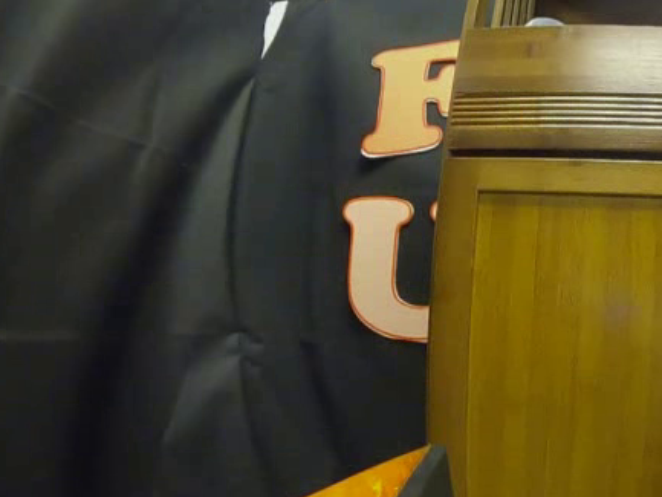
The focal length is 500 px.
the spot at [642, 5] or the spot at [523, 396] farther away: the spot at [642, 5]
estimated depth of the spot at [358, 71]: 110.2 cm
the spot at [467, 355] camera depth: 39.7 cm
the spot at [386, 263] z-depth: 99.2 cm
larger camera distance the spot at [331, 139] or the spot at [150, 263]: the spot at [331, 139]
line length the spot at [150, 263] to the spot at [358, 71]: 66.7 cm
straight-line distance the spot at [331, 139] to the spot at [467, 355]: 81.3 cm
